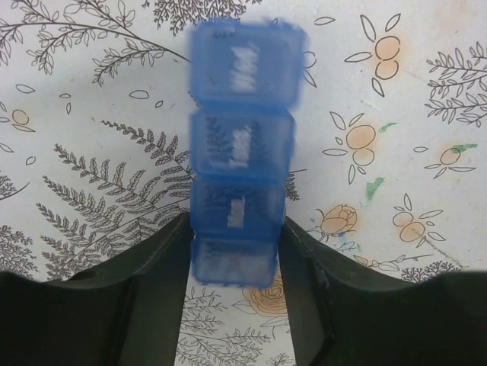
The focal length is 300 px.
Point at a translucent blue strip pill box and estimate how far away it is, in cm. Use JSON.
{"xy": [247, 66], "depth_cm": 11.0}
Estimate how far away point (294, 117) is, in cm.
13.1
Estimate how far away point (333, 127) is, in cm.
13.2
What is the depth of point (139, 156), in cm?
14.2
